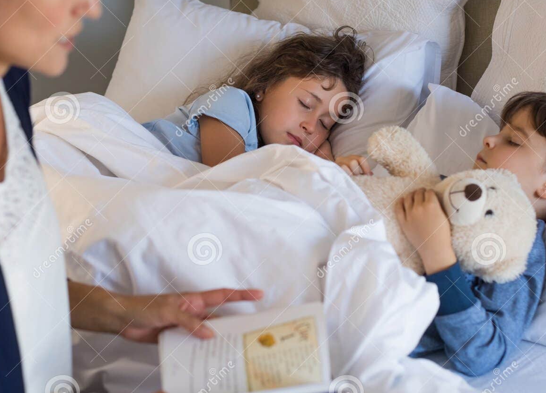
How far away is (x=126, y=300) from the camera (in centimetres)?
78

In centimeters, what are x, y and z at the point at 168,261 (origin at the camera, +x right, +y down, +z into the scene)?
(-13, 8, 83)

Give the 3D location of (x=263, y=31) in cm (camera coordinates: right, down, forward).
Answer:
(-2, -38, 152)

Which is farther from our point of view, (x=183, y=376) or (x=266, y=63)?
(x=266, y=63)

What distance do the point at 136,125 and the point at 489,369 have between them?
700 millimetres

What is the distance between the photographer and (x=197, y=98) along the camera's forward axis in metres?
1.42

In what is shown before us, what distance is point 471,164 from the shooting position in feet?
3.99

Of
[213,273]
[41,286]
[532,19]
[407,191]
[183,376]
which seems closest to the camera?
[41,286]

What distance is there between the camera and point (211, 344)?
72 centimetres

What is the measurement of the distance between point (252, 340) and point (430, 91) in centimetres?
86

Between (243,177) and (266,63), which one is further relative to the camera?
(266,63)

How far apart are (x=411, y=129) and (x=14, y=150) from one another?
35.6 inches

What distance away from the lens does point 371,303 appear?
80cm

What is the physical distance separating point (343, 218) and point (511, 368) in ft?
1.12

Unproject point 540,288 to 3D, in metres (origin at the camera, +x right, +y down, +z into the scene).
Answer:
(0.40, 0.14, 1.00)

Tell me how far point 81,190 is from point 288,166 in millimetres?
294

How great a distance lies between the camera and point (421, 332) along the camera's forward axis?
832mm

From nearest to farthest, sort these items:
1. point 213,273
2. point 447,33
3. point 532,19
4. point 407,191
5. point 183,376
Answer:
point 183,376
point 213,273
point 407,191
point 532,19
point 447,33

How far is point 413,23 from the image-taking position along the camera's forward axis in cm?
145

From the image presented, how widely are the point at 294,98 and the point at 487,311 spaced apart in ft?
1.95

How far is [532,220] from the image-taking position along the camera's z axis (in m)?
0.96

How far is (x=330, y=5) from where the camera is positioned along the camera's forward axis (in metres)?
1.53

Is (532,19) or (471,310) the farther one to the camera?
(532,19)
